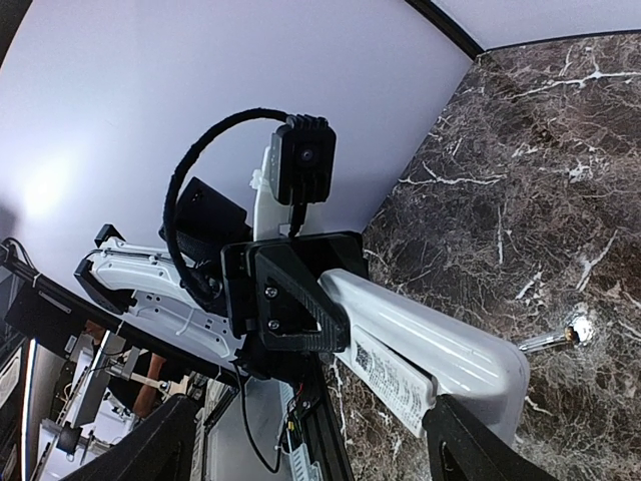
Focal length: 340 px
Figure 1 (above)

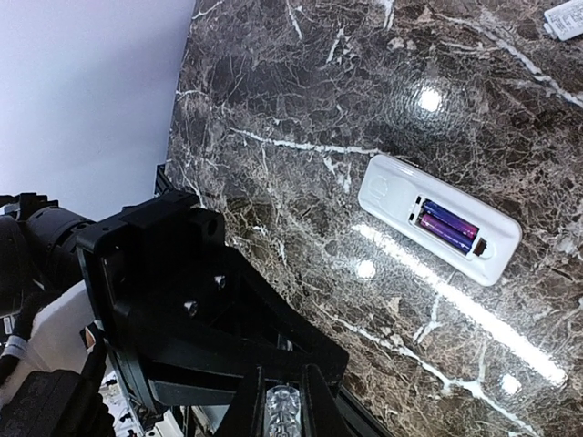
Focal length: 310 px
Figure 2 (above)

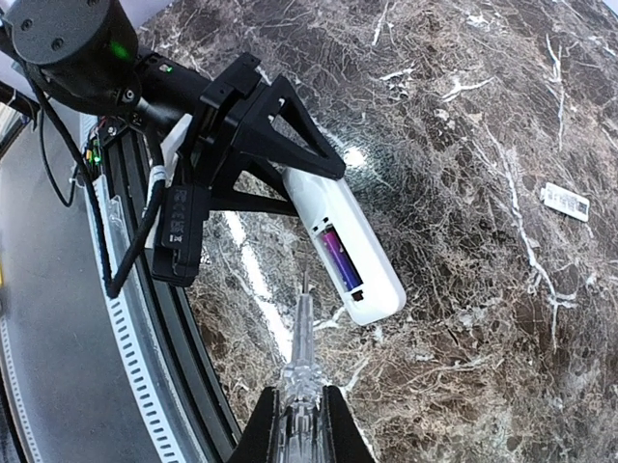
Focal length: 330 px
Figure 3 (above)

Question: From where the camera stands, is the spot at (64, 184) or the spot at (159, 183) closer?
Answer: spot at (159, 183)

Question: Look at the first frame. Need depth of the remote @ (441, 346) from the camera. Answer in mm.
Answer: 100

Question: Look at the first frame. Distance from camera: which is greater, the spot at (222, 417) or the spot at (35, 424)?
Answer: spot at (35, 424)

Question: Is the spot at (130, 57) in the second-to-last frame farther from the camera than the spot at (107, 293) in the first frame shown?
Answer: yes

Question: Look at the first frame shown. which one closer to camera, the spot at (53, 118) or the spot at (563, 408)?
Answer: spot at (563, 408)

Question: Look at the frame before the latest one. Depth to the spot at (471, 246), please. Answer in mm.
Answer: 180

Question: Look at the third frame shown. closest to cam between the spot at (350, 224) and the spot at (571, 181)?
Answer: spot at (350, 224)

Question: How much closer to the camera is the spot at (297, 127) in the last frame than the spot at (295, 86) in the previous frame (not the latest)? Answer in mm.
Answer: 110

